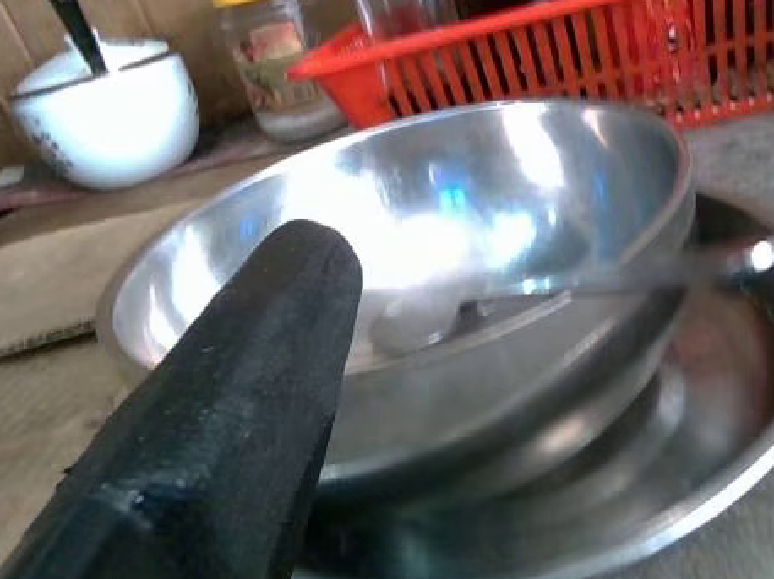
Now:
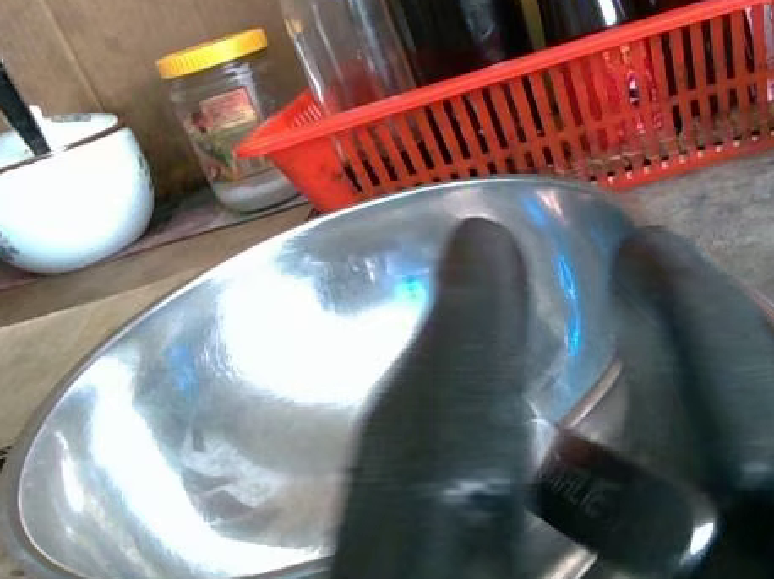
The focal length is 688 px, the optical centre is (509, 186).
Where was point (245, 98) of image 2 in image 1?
[293, 31]
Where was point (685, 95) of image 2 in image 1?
[722, 44]
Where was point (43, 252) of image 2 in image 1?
[95, 167]
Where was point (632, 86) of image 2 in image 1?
[672, 33]
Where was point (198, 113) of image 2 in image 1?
[247, 43]
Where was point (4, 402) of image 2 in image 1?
[67, 292]
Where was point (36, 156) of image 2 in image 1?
[94, 74]
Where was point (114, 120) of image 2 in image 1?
[165, 47]
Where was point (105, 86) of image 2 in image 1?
[157, 14]
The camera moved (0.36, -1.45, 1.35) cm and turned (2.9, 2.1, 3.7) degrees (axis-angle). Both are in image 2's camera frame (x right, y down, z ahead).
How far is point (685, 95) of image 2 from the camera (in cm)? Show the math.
Match in image 1: (722, 44)
Lens distortion: small
Without the rotation = (722, 44) rotated by (-2.9, -2.1, -3.7) degrees = (685, 69)
Parallax in y = 69 - 95 = -26 px
Pixels from centre = 69 - 186 = -117 px
Depth = (focal length × move down - pixels from centre × move ahead) / parallax = (688 × (-1.45) - (-117) × 1.35) / (-26) = (-997.6 - (-157.95)) / (-26) = -839.65 / (-26) = 32.3 cm
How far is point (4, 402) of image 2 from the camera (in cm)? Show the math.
Match in image 1: (67, 292)
Lens distortion: small
Without the rotation = (67, 292) rotated by (-2.9, -2.1, -3.7) degrees = (35, 361)
Parallax in y = 361 - 402 = -41 px
Pixels from centre = 361 - 186 = 175 px
Depth = (focal length × move down - pixels from centre × move ahead) / parallax = (688 × (-1.45) - 175 × 1.35) / (-41) = (-997.6 - 236.25) / (-41) = -1233.85 / (-41) = 30.1 cm
